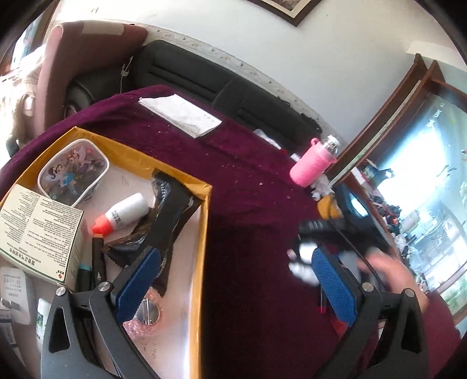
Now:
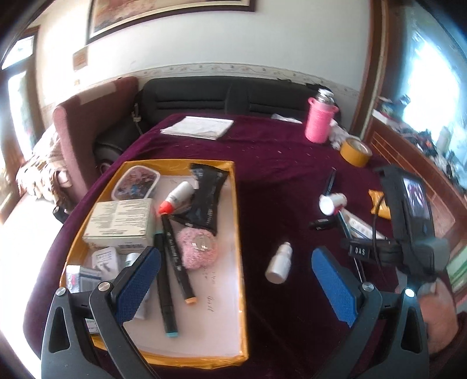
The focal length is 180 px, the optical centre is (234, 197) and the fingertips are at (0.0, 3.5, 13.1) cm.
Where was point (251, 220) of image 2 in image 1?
[212, 275]
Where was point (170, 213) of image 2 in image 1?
[106, 238]
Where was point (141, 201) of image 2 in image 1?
[68, 211]
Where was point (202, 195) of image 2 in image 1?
[158, 228]
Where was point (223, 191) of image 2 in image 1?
[186, 224]
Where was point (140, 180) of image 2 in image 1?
[81, 165]
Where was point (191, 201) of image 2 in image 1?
[140, 225]
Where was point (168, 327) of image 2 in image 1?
out of view
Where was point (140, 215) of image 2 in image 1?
[61, 240]
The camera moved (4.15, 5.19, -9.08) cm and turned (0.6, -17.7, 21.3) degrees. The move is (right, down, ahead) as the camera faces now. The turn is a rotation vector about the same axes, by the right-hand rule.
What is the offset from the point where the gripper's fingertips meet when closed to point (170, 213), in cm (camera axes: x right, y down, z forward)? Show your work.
In image 1: (106, 238)
Lens distortion: too large to triangulate
Depth ≈ 26.2 cm
Right of the camera ≈ -9.8 cm
Down from the camera ≈ 2.5 cm
Offset = (right, down, depth) − fingertips = (-9.8, 2.5, 26.2) − (0.0, 3.5, 13.1) = (-9.8, -1.0, 13.1) cm
Between the fingers? no
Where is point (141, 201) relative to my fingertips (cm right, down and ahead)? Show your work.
In image 1: (68, 211)
Lens distortion: too large to triangulate
Depth ≈ 23.1 cm
Right of the camera ≈ -13.1 cm
Down from the camera ≈ 0.6 cm
Offset = (right, down, depth) − fingertips = (-13.1, 0.6, 23.1) − (0.0, 3.5, 13.1) = (-13.1, -2.9, 10.0) cm
Between the fingers? no
